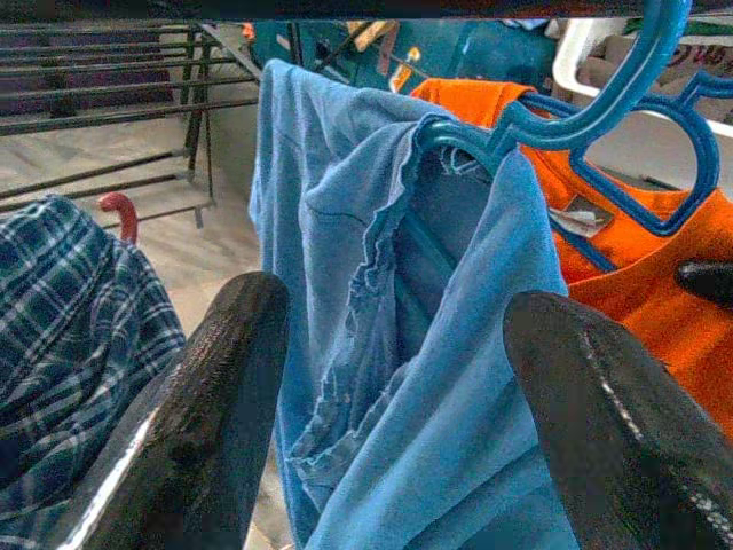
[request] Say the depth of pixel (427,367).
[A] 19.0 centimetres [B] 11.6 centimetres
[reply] [A] 19.0 centimetres
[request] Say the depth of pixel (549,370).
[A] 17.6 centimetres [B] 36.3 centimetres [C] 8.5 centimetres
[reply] [C] 8.5 centimetres
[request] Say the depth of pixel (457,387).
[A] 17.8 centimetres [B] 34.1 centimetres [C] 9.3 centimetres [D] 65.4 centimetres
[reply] [A] 17.8 centimetres
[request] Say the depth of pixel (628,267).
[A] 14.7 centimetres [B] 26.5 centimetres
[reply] [B] 26.5 centimetres
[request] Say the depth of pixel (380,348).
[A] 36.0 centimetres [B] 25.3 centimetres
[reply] [B] 25.3 centimetres
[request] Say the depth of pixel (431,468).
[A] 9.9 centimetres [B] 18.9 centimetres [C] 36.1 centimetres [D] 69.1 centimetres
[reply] [B] 18.9 centimetres
